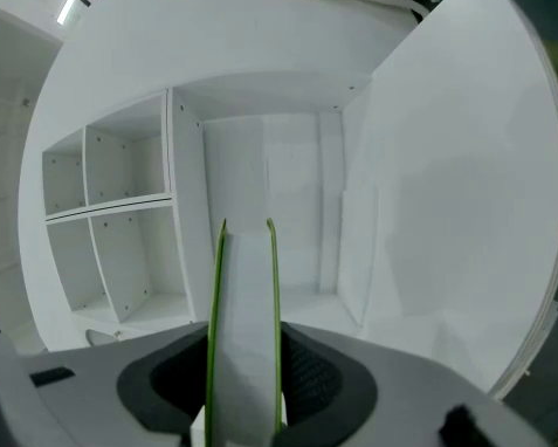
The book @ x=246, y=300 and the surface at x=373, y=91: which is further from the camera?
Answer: The surface at x=373, y=91.
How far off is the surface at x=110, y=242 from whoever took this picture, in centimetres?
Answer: About 42.7 centimetres.
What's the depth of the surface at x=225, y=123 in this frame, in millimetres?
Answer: About 586 millimetres.
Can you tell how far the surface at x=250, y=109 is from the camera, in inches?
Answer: About 21.4 inches.
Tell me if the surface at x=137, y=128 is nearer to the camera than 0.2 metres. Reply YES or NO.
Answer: NO.
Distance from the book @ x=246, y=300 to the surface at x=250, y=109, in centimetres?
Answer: About 62.5 centimetres.
